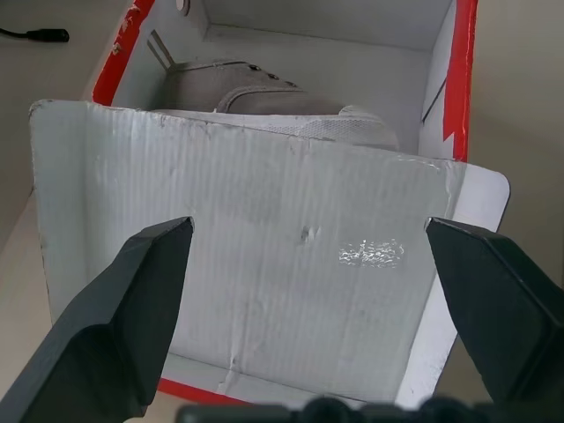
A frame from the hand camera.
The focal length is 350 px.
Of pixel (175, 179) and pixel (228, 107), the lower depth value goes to pixel (175, 179).
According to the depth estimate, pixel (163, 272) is 8 cm from the camera.
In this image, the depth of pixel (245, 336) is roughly 20 cm.
